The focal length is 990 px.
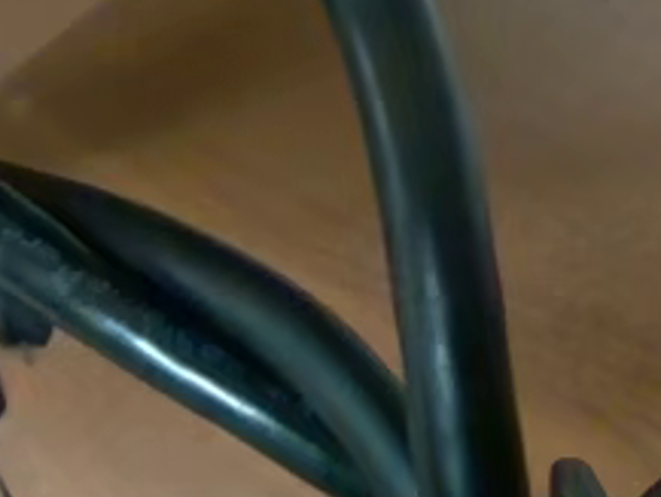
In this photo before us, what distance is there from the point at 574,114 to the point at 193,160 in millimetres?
291

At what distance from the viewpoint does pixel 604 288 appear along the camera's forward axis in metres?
0.48

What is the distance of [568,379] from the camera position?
45.3 cm

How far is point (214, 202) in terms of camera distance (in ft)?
2.26

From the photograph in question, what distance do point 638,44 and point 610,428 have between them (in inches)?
10.60

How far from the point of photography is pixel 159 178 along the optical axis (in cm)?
73.9

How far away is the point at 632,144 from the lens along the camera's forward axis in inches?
20.93

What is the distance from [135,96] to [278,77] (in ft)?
0.48

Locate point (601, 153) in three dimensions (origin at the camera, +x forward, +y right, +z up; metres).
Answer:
(0.538, 0.152, 0.052)

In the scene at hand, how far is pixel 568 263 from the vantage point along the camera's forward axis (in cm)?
49.8

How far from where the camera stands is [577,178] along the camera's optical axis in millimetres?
535

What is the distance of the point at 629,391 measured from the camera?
0.43m

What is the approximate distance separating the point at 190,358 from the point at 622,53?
0.54 metres

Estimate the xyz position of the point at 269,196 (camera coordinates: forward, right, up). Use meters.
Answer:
(0.661, -0.036, 0.035)

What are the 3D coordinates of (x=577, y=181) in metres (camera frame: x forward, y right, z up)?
(0.535, 0.137, 0.037)

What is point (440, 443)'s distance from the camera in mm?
71

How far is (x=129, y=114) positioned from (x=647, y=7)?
426mm
